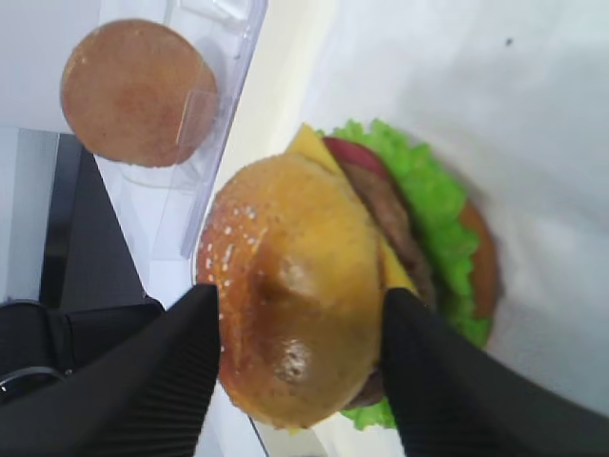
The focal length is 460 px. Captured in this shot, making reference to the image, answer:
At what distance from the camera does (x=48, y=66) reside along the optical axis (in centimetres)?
66.0

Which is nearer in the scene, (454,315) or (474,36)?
(454,315)

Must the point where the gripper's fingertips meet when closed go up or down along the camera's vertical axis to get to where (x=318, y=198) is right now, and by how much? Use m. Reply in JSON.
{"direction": "up", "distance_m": 0.030}

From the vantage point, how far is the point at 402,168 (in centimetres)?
16.3

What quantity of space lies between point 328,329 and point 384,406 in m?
0.06

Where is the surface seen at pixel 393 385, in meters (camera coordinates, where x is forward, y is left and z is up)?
(0.109, -0.020, -0.040)

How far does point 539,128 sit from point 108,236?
563 millimetres

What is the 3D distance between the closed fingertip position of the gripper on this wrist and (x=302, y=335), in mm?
9

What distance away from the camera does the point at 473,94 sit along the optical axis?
16.8 centimetres

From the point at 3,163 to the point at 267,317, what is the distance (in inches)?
56.29

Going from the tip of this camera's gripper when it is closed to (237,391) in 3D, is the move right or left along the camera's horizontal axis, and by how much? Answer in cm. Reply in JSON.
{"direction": "left", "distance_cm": 2.0}

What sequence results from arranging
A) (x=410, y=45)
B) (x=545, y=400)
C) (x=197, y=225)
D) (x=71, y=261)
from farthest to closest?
(x=71, y=261)
(x=197, y=225)
(x=410, y=45)
(x=545, y=400)

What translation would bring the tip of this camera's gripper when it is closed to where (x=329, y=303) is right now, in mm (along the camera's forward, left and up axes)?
(4, -7, 1)

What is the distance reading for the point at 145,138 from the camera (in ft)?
1.03

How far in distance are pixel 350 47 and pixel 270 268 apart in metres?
0.13

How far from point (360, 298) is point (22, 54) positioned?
691 millimetres

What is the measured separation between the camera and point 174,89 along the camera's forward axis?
0.31m

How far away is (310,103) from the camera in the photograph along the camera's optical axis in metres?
0.24

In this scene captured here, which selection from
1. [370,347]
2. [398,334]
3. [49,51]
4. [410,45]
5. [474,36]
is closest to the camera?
[398,334]

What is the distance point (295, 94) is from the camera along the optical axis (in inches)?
9.96

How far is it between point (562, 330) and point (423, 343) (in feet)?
0.25

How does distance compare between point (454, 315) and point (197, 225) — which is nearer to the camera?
point (454, 315)

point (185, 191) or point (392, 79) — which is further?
point (185, 191)

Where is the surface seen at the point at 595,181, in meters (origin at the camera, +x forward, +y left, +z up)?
(0.136, -0.083, 0.009)

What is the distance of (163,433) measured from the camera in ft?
0.26

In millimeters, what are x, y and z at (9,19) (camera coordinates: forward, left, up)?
(607, 386, 253)

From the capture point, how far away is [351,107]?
8.60 inches
